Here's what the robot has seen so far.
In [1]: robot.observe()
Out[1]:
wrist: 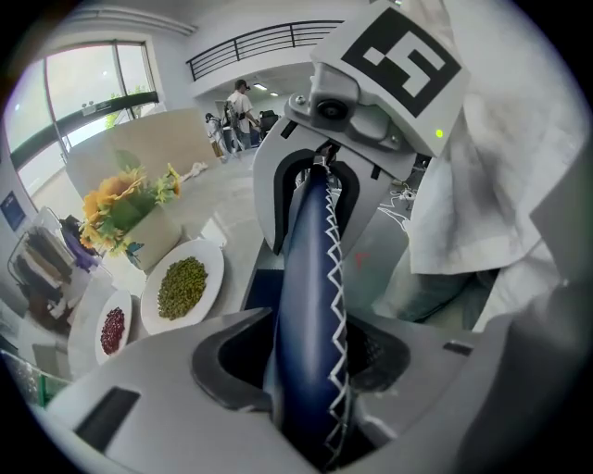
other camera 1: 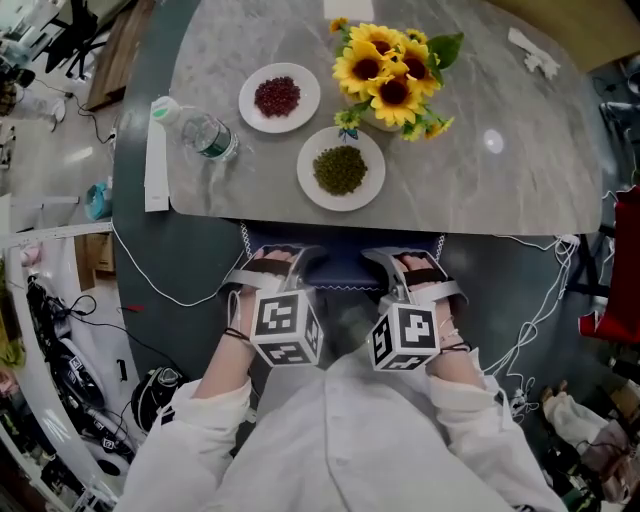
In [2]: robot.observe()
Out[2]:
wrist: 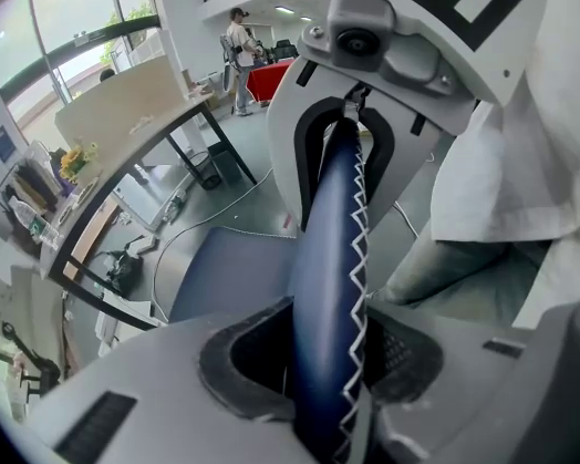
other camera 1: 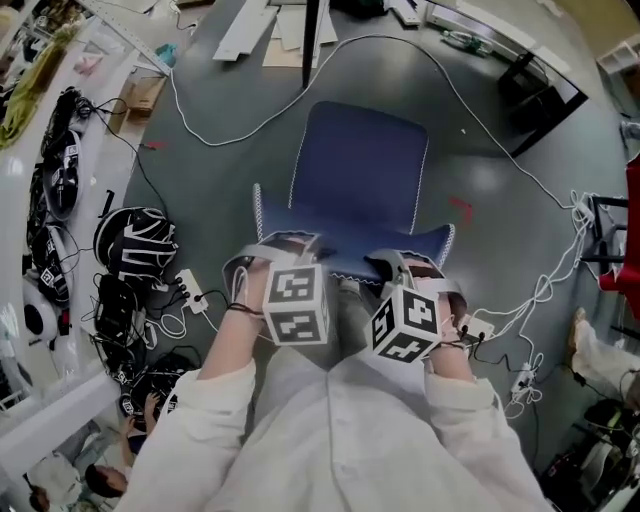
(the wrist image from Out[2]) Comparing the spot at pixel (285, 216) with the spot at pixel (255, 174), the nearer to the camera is the spot at pixel (285, 216).
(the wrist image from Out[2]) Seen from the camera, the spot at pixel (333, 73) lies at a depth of 6.2 cm.
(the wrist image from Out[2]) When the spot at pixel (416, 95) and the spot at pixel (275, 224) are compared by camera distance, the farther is the spot at pixel (275, 224).
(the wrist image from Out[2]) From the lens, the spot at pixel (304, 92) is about 7.2 cm away.
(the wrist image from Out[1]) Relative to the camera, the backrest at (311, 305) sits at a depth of 5.7 cm.
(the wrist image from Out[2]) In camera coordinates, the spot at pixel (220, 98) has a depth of 345.7 cm.
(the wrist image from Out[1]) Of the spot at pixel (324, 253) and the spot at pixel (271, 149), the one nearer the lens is the spot at pixel (324, 253).
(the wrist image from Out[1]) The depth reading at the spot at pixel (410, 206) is 128.2 cm.
